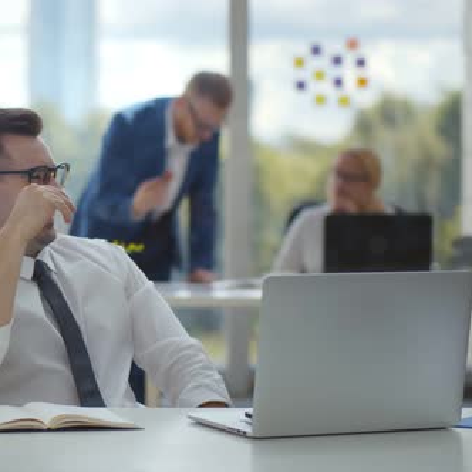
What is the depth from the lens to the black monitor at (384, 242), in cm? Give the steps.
Edge pixels: (323, 243), (432, 242)
Real size across the line of sight ≈ 30.7 cm
Apparent size = √((432 - 323)² + (243 - 242)²) = 109 px
Focal length ≈ 1870 px
Distance from the camera = focal length × real size / apparent size = 1870 × 30.7 / 109 = 526.7 cm
